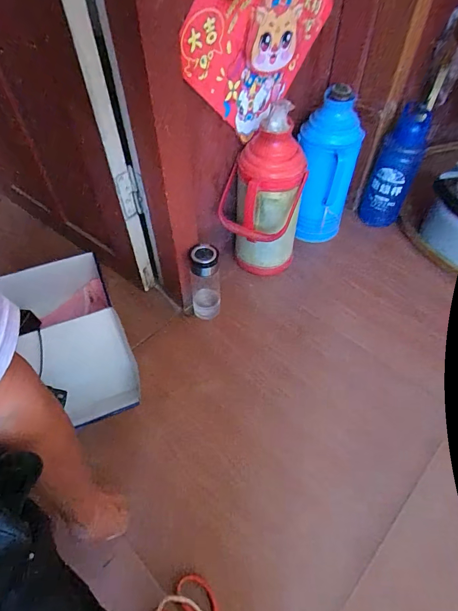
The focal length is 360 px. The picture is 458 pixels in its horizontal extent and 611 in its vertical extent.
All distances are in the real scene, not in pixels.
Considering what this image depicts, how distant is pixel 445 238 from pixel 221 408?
2.450ft

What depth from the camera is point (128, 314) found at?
907 mm

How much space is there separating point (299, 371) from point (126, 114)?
59.8 centimetres

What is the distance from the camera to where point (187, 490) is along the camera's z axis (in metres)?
0.681

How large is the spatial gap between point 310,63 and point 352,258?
494 mm

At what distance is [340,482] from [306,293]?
1.466 ft

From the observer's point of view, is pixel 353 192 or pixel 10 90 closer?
pixel 10 90

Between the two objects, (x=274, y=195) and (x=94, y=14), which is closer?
(x=94, y=14)

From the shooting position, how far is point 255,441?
722 millimetres

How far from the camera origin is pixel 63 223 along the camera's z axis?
96.7cm

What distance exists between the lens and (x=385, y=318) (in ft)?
2.992

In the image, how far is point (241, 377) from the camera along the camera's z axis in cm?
79.9

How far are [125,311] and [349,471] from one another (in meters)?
0.613

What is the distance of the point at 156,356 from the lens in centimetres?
83.5

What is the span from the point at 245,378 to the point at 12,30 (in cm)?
72.3

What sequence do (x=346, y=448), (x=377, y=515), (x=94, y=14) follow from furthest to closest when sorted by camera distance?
(x=346, y=448) → (x=377, y=515) → (x=94, y=14)

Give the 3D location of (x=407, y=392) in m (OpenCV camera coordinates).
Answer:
(0.375, 0.182, 0.762)

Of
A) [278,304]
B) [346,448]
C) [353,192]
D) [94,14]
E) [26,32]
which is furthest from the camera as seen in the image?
[353,192]

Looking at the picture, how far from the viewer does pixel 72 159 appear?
0.711 m

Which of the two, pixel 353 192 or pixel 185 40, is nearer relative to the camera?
pixel 185 40

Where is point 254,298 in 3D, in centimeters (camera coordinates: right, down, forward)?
(6.4, -1.7, 92.2)

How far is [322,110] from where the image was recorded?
829 millimetres

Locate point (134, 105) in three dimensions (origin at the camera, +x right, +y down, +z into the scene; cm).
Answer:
(-14.7, -30.9, 56.1)
